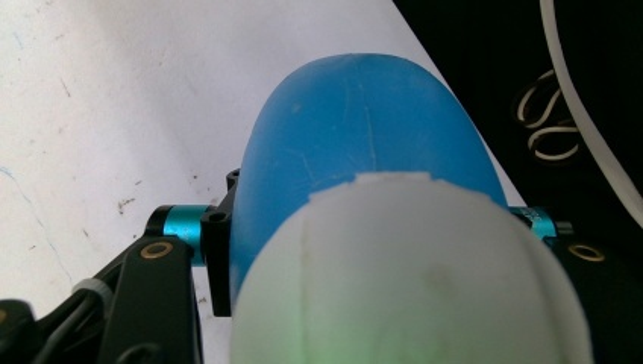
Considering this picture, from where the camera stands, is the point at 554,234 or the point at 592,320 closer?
the point at 592,320

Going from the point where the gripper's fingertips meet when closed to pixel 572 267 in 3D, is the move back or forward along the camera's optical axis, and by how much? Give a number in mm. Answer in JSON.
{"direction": "back", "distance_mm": 35}

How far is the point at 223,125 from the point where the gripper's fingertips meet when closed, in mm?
157

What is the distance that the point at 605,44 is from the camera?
28.2 cm

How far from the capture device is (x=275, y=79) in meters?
0.240

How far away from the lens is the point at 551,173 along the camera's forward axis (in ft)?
1.071

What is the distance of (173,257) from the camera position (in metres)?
0.083

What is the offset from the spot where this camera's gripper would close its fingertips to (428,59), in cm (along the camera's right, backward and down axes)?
(6.8, -12.5, -9.7)

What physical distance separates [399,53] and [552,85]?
0.186 meters

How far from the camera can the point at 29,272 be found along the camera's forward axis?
0.775ft

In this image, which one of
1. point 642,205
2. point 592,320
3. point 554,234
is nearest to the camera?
point 592,320

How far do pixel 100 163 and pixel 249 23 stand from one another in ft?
0.491

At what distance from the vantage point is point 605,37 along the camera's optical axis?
11.04 inches

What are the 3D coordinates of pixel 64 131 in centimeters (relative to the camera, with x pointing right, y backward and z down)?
(-19.0, -24.1, -3.8)

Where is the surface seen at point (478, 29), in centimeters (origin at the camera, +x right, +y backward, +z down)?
(16.5, -34.4, -16.1)

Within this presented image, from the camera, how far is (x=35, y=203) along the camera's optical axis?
0.239m

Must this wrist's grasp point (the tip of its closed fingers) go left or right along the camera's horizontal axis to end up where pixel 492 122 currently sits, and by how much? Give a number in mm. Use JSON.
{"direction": "right", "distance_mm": 170}

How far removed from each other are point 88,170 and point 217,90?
4.38 inches

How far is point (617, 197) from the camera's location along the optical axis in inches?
11.96

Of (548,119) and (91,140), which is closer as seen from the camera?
(91,140)

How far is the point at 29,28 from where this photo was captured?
0.245 m

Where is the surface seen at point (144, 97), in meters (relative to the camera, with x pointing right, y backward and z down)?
(-0.130, -0.241, -0.062)

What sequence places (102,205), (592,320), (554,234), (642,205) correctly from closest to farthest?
(592,320), (554,234), (102,205), (642,205)

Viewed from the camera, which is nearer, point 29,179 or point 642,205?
point 29,179

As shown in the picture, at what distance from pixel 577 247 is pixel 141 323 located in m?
0.104

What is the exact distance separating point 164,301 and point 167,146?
19.5 cm

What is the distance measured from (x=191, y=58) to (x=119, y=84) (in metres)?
0.057
